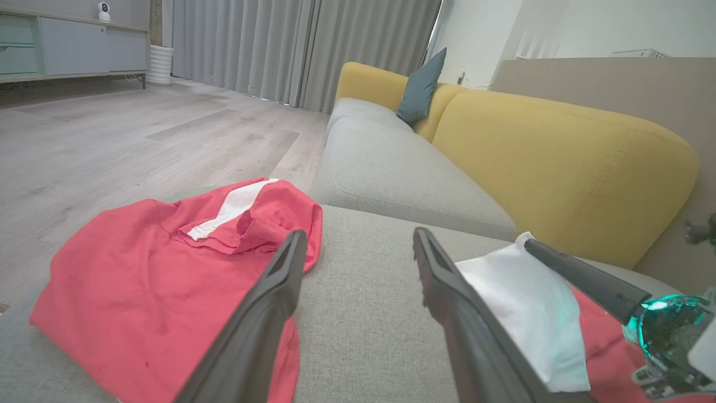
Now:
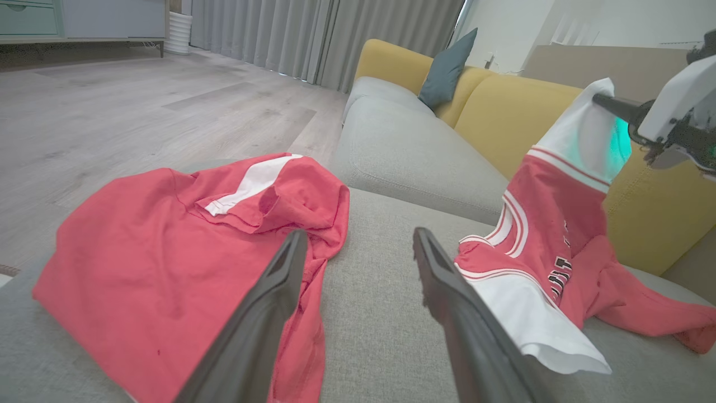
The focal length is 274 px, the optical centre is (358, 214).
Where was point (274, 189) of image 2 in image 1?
[250, 212]
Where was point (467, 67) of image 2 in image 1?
[440, 84]
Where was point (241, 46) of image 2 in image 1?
[223, 74]
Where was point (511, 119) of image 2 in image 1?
[482, 131]
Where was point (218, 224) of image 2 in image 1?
[200, 247]
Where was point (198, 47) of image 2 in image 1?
[180, 77]
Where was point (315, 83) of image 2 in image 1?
[298, 106]
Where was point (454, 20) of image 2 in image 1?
[426, 40]
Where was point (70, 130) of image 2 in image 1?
[53, 165]
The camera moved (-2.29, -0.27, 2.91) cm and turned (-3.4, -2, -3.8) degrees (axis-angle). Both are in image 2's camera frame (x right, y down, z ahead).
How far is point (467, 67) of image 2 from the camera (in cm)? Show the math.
Match in image 1: (440, 84)
Lens distortion: small
Corrected for the turn = (440, 84) rotated by (3.4, 2, 3.8) degrees = (463, 68)
Parallax in x = 463 - 467 = -4 px, too small to triangulate
Depth: about 174.7 cm
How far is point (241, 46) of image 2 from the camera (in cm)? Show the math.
Match in image 1: (223, 74)
Lens distortion: small
Corrected for the turn = (223, 74) rotated by (3.4, 2, 3.8) degrees = (241, 47)
Parallax in y = 47 - 46 = 1 px, too small to triangulate
Depth: about 326.8 cm
